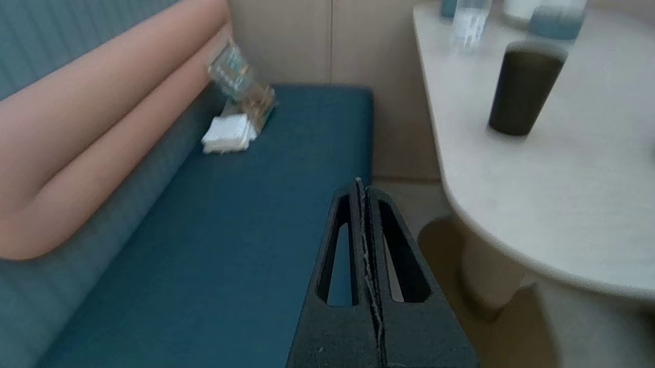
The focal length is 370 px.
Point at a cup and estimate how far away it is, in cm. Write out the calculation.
Pixel: (533, 63)
Edge pixels: (499, 77), (547, 98)
Apparent span = sqrt((547 - 499)^2 + (98 - 77)^2) = 52 px
Real span: about 7.2 cm
Distance = focal length * real span / apparent span = 370 * 7.2 / 52 = 51.2 cm
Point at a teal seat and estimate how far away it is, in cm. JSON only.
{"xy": [179, 331], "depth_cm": 59.9}
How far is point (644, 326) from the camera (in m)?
1.127
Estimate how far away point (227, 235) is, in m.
0.768
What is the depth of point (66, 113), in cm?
54.7
